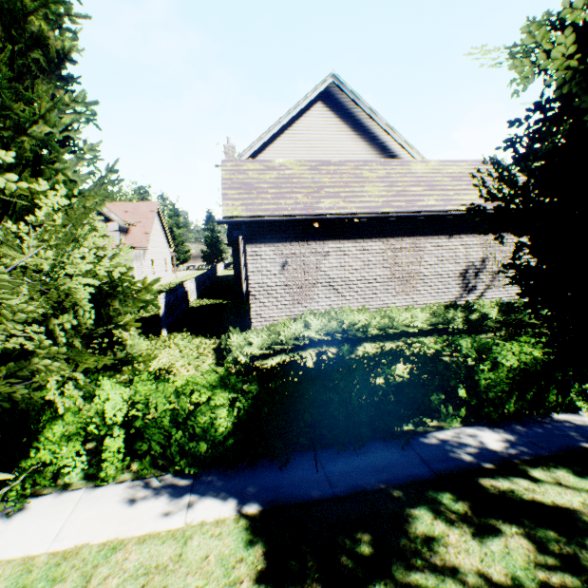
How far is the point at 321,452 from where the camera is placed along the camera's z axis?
5.40 m

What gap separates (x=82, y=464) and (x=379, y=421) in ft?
17.3

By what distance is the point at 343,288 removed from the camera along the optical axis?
9498 mm

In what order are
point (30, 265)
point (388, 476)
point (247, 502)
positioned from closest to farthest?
point (30, 265), point (247, 502), point (388, 476)

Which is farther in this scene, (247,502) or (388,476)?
(388,476)

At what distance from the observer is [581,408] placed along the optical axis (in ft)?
21.2

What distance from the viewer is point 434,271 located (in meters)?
9.99

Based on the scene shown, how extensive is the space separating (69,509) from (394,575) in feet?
15.7

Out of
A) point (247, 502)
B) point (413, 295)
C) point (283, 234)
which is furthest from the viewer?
point (413, 295)

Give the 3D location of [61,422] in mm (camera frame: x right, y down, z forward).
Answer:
(-3668, 2014, 4784)

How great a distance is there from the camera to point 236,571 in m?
3.67

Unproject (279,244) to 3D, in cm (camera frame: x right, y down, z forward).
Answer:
(-42, -147, 898)

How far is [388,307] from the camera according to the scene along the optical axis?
9.85 metres

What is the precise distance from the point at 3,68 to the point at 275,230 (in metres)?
6.05

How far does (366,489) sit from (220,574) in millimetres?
2356

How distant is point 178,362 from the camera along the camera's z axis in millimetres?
8922

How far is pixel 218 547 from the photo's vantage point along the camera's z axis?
3.98 meters

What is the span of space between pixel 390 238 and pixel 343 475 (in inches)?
272

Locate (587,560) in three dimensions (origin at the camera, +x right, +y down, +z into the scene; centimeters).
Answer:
(346, 314, 361)

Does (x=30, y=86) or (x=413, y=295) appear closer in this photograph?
(x=30, y=86)

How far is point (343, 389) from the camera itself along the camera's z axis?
5.87 metres

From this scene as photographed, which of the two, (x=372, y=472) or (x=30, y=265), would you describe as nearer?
(x=30, y=265)

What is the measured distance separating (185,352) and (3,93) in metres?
6.70
